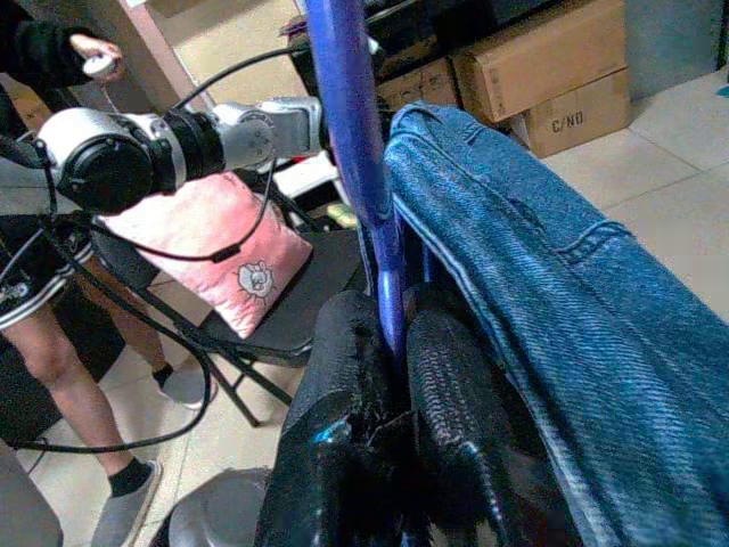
Input: The spot at (465, 442) and the spot at (455, 274): which one is nearer to the camera?
Output: The spot at (465, 442), by the look of it.
Input: The spot at (612, 505) and the spot at (709, 316): which one is nearer to the camera?
Output: The spot at (612, 505), by the look of it.
Input: The spot at (529, 256) and the spot at (600, 478): which one is nearer to the camera?
Output: The spot at (600, 478), by the look of it.
Input: Tell me the distance from the viewpoint to the spot at (170, 234).
Output: I'd estimate 33.3 inches.
